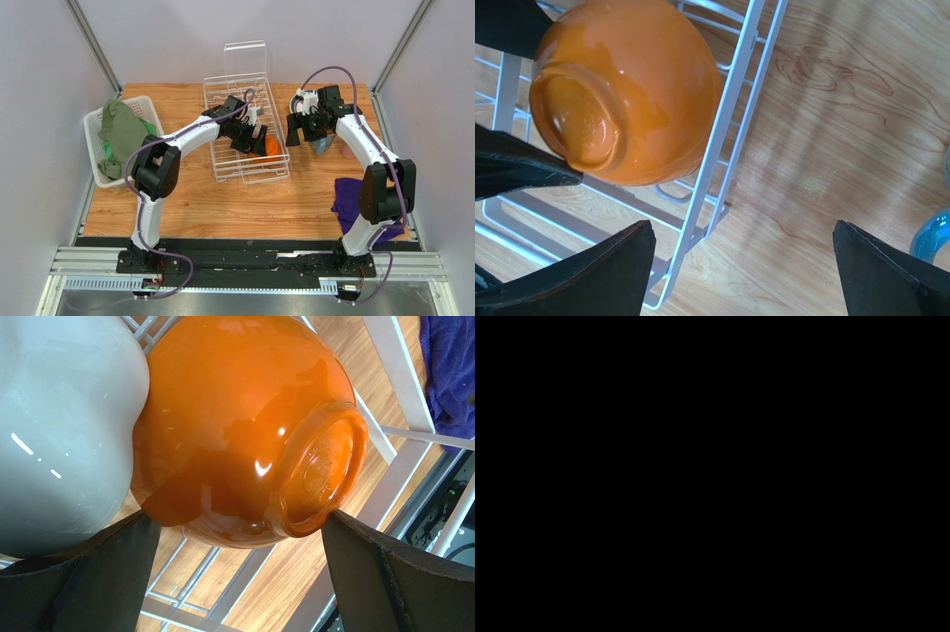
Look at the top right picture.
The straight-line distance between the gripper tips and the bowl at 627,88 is 8.5 cm.
